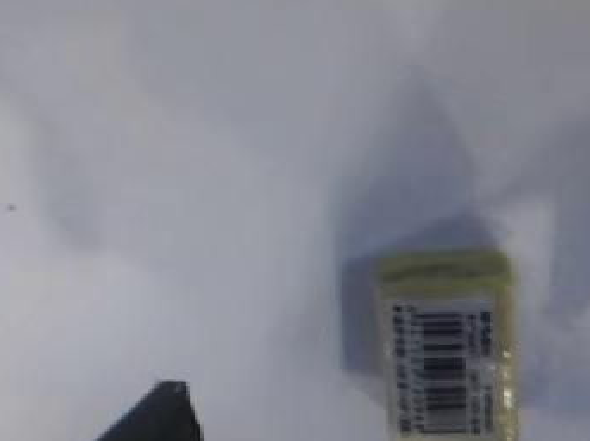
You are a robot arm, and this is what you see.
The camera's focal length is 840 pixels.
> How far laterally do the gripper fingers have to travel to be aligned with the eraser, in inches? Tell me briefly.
Around 0.4 in right.
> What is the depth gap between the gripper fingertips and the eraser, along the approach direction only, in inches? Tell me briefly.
I'd say 0.6 in.
